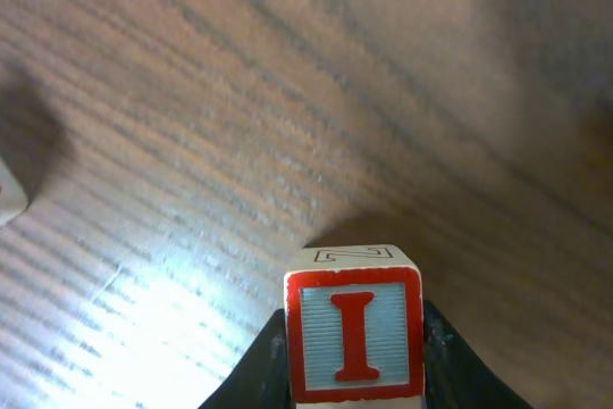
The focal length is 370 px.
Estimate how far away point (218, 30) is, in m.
0.104
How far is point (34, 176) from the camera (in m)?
0.106
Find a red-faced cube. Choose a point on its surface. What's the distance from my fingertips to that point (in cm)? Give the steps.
Where the fingertips would meet: at (345, 338), depth ≈ 9.5 cm
Red-faced cube: at (353, 297), depth ≈ 7.6 cm
Ahead = object depth - fingertip depth = 7.6 - 9.5 = -1.9 cm
Right of the fingertips ≈ 0.2 cm
Down from the fingertips ≈ -1.5 cm
Distance = √(ahead² + right² + down²) = √((-1.9)² + 0.2² + (-1.5)²) = 2.4 cm
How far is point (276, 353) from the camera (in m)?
0.070
